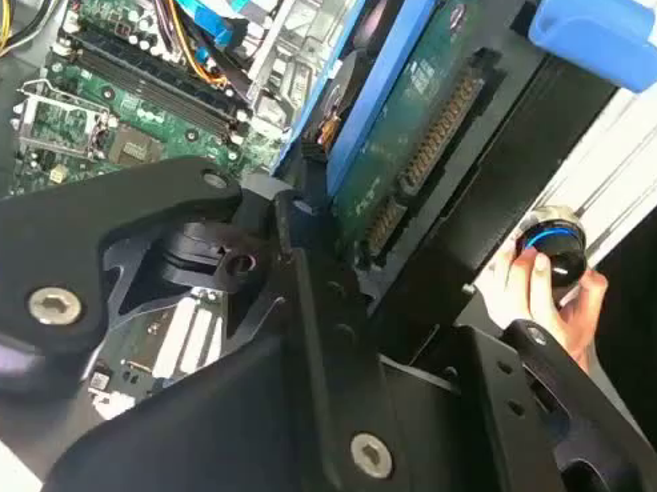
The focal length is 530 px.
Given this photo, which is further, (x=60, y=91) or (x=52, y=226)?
(x=60, y=91)

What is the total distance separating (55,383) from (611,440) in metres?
0.091

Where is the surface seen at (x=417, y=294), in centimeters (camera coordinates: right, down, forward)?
(1.8, 1.0, 10.8)

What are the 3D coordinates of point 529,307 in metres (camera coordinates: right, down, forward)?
(0.187, 0.057, 0.496)

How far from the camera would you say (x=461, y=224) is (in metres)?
0.100

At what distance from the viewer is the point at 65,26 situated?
0.388 metres

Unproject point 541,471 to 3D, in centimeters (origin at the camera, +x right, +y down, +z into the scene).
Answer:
(3.0, 3.1, 7.5)

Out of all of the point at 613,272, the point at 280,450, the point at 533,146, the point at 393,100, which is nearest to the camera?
the point at 280,450

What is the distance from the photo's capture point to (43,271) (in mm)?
68

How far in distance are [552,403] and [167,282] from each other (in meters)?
0.080

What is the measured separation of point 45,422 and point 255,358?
2.8 cm

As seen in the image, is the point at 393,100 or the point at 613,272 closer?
the point at 393,100

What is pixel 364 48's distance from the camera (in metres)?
0.152

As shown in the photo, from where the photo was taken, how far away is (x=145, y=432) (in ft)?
0.197

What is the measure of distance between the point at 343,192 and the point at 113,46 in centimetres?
34.7

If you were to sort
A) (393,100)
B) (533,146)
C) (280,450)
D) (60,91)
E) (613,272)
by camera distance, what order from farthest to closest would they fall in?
(613,272) > (60,91) > (393,100) > (533,146) > (280,450)

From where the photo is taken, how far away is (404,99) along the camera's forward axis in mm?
114

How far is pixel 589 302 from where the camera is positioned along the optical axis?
508 millimetres

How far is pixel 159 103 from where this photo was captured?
1.406 feet

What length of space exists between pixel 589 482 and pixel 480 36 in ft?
0.270

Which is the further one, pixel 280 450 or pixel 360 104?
pixel 360 104

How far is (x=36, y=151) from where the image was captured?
456 mm

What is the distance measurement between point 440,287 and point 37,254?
0.237ft
